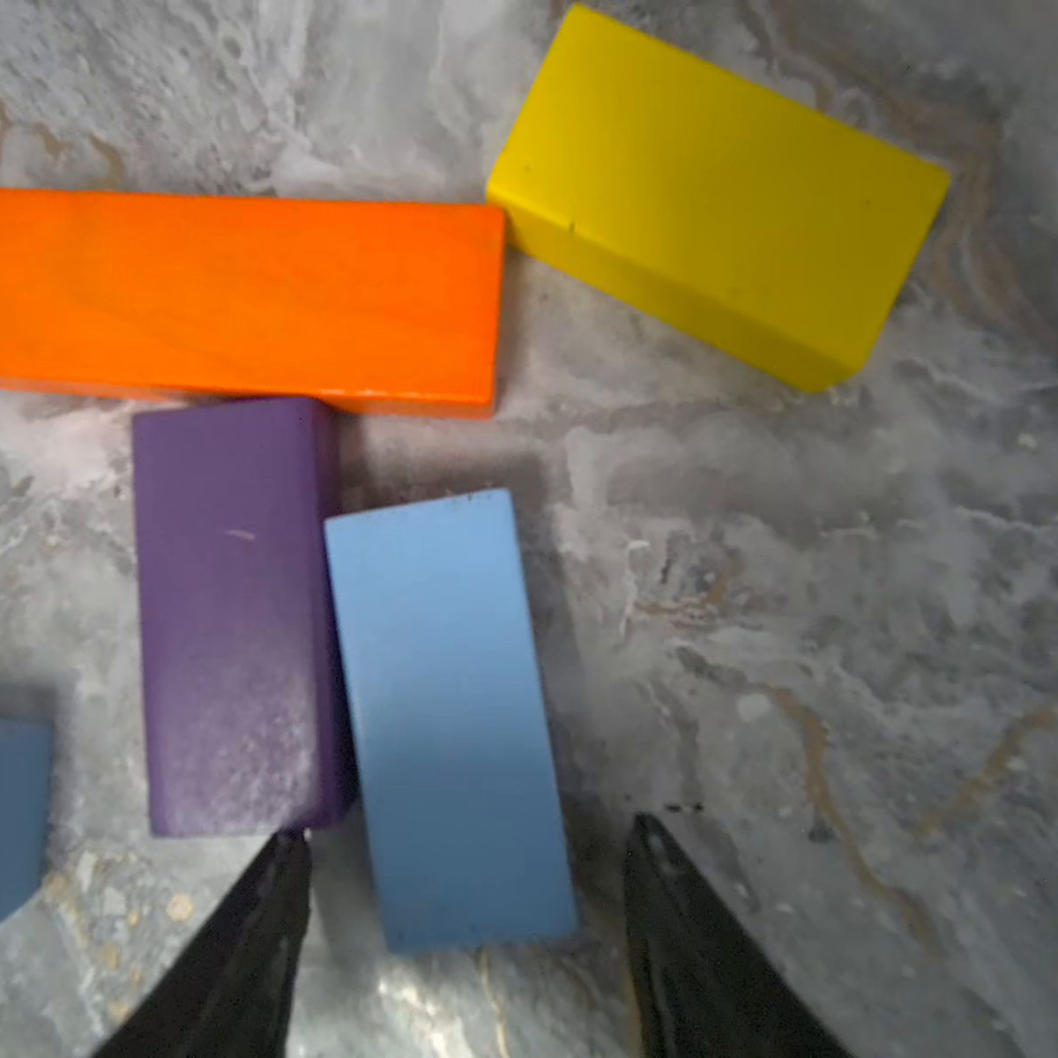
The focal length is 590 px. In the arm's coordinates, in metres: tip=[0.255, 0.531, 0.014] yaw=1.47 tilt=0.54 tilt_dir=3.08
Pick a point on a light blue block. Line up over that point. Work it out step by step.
Light blue block: pixel (447, 715)
Spot straight below the gripper: (473, 855)
Gap right in the picture ≈ -0.003 m
Gap up in the picture ≈ 0.024 m
Picture right, in the arm's axes = (cos(yaw), sin(yaw)) = (cos(1.47), sin(1.47)) = (0.101, 0.995)
Picture up, in the arm's axes = (-sin(yaw), cos(yaw)) = (-0.995, 0.101)
Move = gap right × picture right + gap up × picture up = -0.003 × (0.101, 0.995) + 0.024 × (-0.995, 0.101) = (-0.024, -0.001) m
Target = tip + move = (0.255, 0.531) + (-0.024, -0.001) = (0.231, 0.530) m
Length of the move = √((-0.024)² + (-0.001)²) = 0.024 m
Lined up to begin with (within 0.02 m)? 0.024 ≥ 0.02, so no
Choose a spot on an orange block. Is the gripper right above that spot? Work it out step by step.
Orange block: pixel (219, 298)
Spot straight below the gripper: (473, 855)
Gap right in the picture ≈ -0.039 m
Gap up in the picture ≈ 0.081 m
Picture right, in the arm's axes = (cos(yaw), sin(yaw)) = (cos(1.47), sin(1.47)) = (0.101, 0.995)
Picture up, in the arm's axes = (-sin(yaw), cos(yaw)) = (-0.995, 0.101)
Move = gap right × picture right + gap up × picture up = -0.039 × (0.101, 0.995) + 0.081 × (-0.995, 0.101) = (-0.085, -0.031) m
Target = tip + move = (0.255, 0.531) + (-0.085, -0.031) = (0.170, 0.500) m
Length of the move = √((-0.085)² + (-0.031)²) = 0.090 m
Lined up (within 0.02 m)? 0.090 ≥ 0.02, so no
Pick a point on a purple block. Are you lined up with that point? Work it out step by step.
Purple block: pixel (236, 613)
Spot straight below the gripper: (473, 855)
Gap right in the picture ≈ -0.035 m
Gap up in the picture ≈ 0.037 m
Picture right, in the arm's axes = (cos(yaw), sin(yaw)) = (cos(1.47), sin(1.47)) = (0.101, 0.995)
Picture up, in the arm's axes = (-sin(yaw), cos(yaw)) = (-0.995, 0.101)
Move = gap right × picture right + gap up × picture up = -0.035 × (0.101, 0.995) + 0.037 × (-0.995, 0.101) = (-0.040, -0.031) m
Target = tip + move = (0.255, 0.531) + (-0.040, -0.031) = (0.215, 0.500) m
Length of the move = √((-0.040)² + (-0.031)²) = 0.051 m
Lined up (within 0.02 m)? 0.051 ≥ 0.02, so no
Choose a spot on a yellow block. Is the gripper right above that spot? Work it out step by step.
Yellow block: pixel (713, 191)
Spot straight below the gripper: (473, 855)
Gap right in the picture ≈ 0.035 m
Gap up in the picture ≈ 0.095 m
Picture right, in the arm's axes = (cos(yaw), sin(yaw)) = (cos(1.47), sin(1.47)) = (0.101, 0.995)
Picture up, in the arm's axes = (-sin(yaw), cos(yaw)) = (-0.995, 0.101)
Move = gap right × picture right + gap up × picture up = 0.035 × (0.101, 0.995) + 0.095 × (-0.995, 0.101) = (-0.091, 0.044) m
Target = tip + move = (0.255, 0.531) + (-0.091, 0.044) = (0.164, 0.575) m
Length of the move = √((-0.091)² + 0.044²) = 0.101 m
Lined up (within 0.02 m)? 0.101 ≥ 0.02, so no
